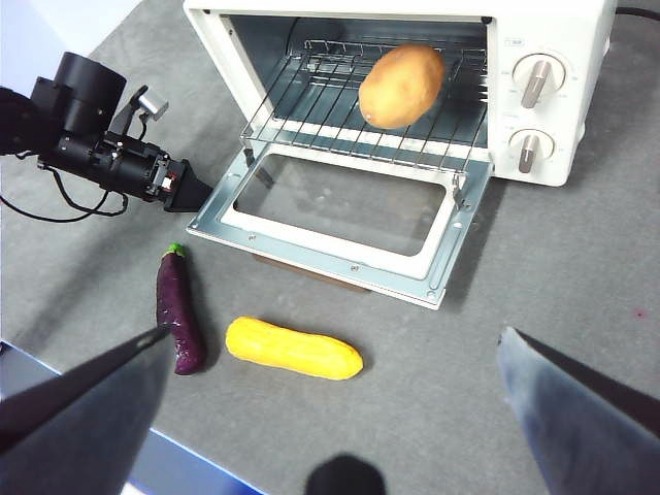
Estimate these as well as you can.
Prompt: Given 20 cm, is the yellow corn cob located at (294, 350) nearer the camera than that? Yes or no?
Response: no

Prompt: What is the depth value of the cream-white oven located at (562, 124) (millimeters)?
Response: Its depth is about 377 mm.

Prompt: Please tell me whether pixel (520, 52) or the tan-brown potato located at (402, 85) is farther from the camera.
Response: The tan-brown potato located at (402, 85) is more distant.

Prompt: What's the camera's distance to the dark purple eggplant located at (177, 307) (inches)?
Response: Depth: 18.4 in.

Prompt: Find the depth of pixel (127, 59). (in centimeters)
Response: Looks like 82.8 cm.

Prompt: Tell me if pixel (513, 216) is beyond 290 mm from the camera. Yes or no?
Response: yes

